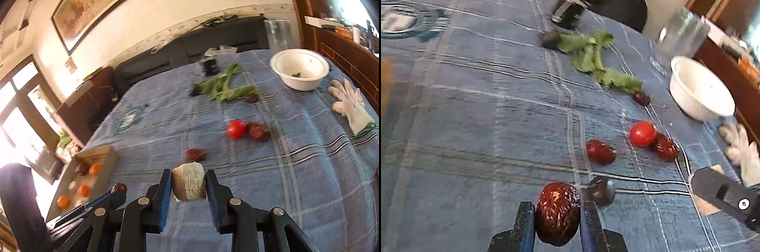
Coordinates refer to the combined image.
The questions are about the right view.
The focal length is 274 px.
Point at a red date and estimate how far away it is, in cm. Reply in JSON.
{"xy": [558, 212], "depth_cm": 11.5}
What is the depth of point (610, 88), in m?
0.381
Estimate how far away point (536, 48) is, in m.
0.382
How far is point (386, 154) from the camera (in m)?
0.174
